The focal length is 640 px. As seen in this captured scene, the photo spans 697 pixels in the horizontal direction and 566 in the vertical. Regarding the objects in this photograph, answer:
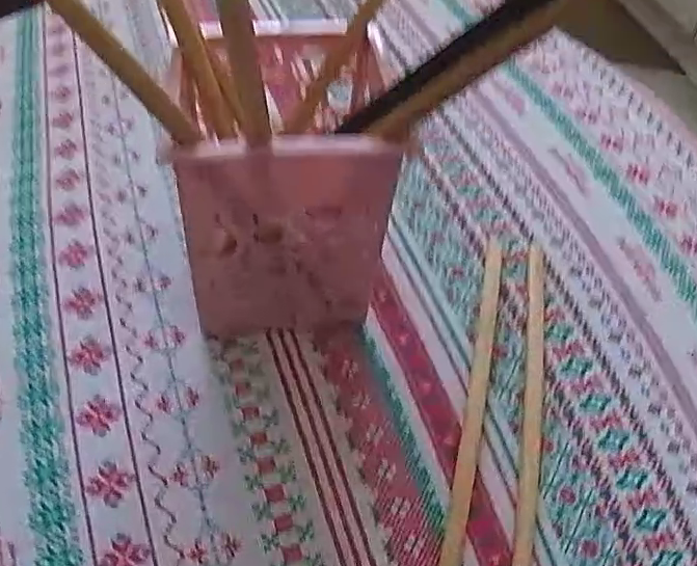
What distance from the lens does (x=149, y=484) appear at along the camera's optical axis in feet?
0.708

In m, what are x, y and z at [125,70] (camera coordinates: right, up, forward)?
(-0.057, 0.058, 0.156)

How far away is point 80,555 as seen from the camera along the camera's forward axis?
0.643 feet

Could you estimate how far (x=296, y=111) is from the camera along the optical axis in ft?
0.789

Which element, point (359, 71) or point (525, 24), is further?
point (359, 71)

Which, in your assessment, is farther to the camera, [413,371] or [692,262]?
[692,262]

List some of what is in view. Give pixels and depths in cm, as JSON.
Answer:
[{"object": "pink holder", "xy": [287, 234], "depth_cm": 21.8}]

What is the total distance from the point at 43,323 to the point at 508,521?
0.209 metres

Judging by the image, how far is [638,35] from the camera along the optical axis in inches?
43.59

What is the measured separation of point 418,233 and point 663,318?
0.422 ft

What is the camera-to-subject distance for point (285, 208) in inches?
8.13

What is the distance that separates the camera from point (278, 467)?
0.225m

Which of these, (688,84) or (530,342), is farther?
(688,84)

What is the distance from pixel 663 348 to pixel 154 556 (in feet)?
0.794

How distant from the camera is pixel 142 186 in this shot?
31.5 centimetres

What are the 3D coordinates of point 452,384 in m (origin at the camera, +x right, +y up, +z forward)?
(0.042, -0.040, 0.255)

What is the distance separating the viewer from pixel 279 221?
8.36 inches

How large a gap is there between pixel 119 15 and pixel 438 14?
9.08 inches
